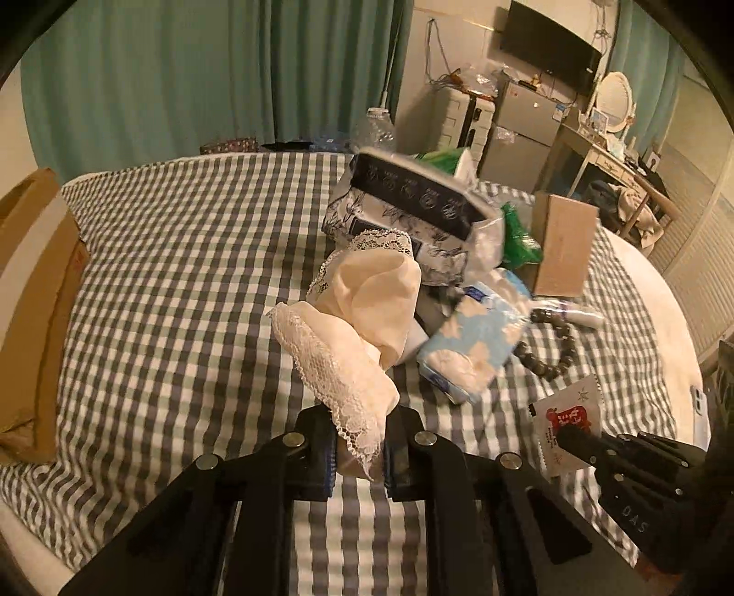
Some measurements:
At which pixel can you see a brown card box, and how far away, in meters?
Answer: x=562, y=245, 0.211 metres
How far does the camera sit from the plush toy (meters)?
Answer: I can't see the plush toy here.
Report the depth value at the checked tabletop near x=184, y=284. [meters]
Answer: 0.224 metres from the camera.
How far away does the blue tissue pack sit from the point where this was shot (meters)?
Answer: Looks like 0.172 metres.
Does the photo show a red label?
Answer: yes
